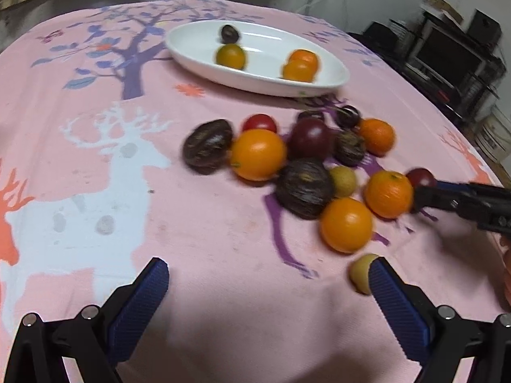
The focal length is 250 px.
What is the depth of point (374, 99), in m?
0.34
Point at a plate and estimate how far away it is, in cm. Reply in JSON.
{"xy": [194, 44], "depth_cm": 30.5}
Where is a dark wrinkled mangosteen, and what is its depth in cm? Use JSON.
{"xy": [303, 184], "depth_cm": 16.4}
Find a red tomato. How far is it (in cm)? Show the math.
Pixel: (265, 122)
Edge pixels: (243, 122), (275, 123)
Span in pixels = sqrt((275 - 243)**2 + (123 - 122)**2) = 32 px
True span ~ 2.6 cm
Depth = focal length * true span / span in pixels = 250 * 2.6 / 32 = 20.3 cm
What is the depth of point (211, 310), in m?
0.12
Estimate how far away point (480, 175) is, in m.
0.31
